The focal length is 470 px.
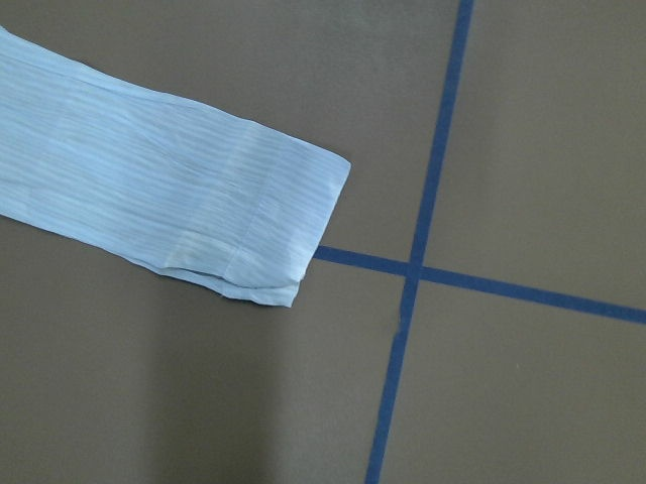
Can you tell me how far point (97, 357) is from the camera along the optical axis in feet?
1.084

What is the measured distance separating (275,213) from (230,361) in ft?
0.362

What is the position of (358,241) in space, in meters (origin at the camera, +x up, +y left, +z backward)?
(-0.001, -0.025, -0.332)

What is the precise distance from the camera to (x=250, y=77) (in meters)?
0.331

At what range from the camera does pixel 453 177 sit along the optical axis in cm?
33.3

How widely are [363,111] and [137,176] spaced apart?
0.544 feet

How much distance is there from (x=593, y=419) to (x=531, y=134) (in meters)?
0.212

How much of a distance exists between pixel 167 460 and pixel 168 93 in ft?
0.856

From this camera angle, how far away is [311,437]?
334 mm

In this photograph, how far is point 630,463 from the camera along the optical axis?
33.9 cm

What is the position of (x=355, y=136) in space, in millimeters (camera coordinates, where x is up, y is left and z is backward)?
(74, -22, -332)

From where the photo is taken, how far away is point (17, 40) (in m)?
0.327

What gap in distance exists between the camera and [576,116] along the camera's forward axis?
0.335 metres

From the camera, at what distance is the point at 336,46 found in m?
0.331

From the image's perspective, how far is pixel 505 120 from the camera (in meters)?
0.334

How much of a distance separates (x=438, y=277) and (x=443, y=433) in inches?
4.41

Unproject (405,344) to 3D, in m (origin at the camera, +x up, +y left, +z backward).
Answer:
(-0.074, -0.058, -0.334)

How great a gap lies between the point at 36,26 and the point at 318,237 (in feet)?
0.815
